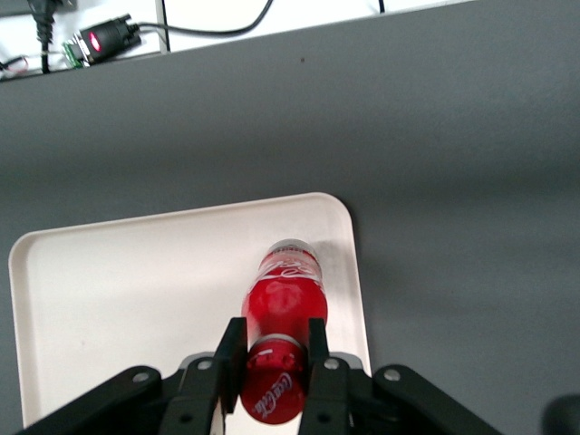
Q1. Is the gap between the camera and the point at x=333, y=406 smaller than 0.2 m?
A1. yes

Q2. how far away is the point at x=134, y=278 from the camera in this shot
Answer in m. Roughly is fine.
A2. 0.38 m

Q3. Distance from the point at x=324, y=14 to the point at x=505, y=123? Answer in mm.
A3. 215 mm

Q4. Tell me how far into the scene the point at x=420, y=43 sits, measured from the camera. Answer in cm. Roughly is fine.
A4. 35 cm

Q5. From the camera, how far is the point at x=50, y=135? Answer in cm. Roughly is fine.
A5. 39 cm

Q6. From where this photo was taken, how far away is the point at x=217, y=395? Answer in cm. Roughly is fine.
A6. 10 cm

